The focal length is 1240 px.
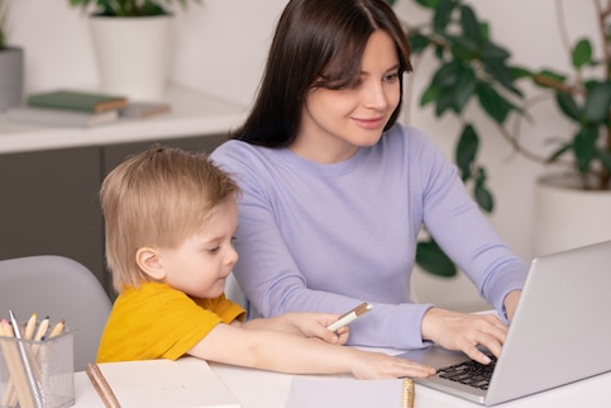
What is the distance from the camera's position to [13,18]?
3564 mm

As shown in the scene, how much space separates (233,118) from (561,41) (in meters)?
1.70

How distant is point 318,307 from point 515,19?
2.64m

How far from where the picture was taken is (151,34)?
3.46 m

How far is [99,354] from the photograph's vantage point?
1.94m

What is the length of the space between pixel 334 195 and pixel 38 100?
128 centimetres

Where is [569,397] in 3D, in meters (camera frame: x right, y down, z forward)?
(0.37, 0.27, 1.74)

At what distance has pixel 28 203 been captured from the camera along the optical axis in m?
3.14

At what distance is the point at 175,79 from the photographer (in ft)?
12.6

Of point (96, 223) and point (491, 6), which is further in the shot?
point (491, 6)

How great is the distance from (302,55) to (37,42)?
170 cm

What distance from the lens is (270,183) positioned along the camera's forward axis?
2.21 metres

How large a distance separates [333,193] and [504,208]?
241 centimetres

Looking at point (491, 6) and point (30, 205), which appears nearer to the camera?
point (30, 205)

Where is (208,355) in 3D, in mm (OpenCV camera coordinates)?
(-142, 221, 1824)

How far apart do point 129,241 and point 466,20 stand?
86.2 inches

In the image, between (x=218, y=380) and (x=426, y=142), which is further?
(x=426, y=142)

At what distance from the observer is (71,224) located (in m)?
3.21

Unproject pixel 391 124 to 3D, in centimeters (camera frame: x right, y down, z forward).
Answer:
(16, -15, 231)

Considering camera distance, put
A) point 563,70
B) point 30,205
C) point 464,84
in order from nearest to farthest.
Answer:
point 30,205
point 464,84
point 563,70

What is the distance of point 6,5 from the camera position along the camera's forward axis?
3.54m

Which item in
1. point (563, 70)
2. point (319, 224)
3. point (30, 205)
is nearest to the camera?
point (319, 224)

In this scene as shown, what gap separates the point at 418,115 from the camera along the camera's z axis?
14.1 feet
